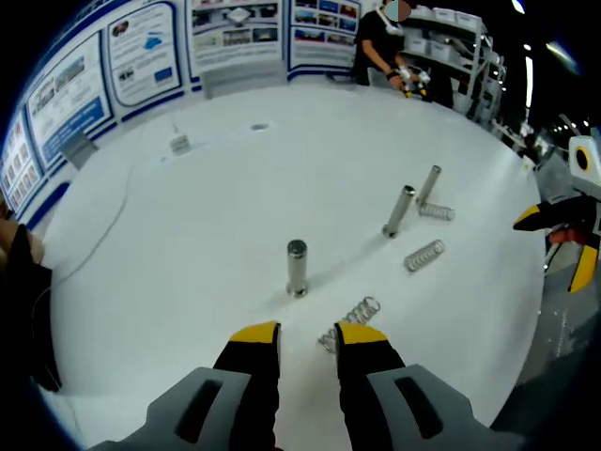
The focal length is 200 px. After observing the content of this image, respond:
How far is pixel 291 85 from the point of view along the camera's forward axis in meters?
0.802

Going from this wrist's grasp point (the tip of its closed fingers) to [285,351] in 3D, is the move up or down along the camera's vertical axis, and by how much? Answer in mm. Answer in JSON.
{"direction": "down", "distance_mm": 27}

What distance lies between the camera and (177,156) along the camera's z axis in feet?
0.995

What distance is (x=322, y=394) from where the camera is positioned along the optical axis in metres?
0.101

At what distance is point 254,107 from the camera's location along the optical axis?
497 millimetres

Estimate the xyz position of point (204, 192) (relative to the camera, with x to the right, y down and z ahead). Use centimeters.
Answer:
(-12.9, -4.9, 23.3)

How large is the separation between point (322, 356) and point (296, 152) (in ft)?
0.906

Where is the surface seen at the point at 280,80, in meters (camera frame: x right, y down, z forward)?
(-0.120, -0.759, 0.801)

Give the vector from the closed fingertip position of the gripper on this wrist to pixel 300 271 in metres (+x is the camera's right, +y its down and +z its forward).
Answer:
(-0.006, -0.033, 0.006)

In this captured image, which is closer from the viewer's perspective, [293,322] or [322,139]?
[293,322]

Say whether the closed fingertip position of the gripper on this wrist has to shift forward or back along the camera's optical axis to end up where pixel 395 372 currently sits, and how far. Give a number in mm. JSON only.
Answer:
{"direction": "back", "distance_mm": 61}

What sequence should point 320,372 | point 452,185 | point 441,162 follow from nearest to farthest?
1. point 320,372
2. point 452,185
3. point 441,162

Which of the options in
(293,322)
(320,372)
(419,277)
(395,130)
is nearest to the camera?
(320,372)

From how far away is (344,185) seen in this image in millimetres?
243

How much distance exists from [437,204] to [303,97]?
0.592 m

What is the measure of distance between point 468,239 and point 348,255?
0.556 ft

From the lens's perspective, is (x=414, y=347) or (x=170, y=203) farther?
(x=170, y=203)

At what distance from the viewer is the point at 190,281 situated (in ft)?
0.503

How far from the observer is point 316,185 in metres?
0.242

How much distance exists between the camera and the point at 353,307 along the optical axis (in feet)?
0.475

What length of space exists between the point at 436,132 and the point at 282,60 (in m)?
0.804

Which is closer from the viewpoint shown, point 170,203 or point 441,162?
point 170,203

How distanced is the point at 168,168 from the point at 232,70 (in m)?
0.740

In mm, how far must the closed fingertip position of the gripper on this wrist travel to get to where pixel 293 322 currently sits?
26

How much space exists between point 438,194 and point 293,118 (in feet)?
1.135

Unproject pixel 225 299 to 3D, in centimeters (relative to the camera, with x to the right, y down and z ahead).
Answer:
(-6.3, 5.6, 14.6)

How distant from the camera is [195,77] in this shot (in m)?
1.232
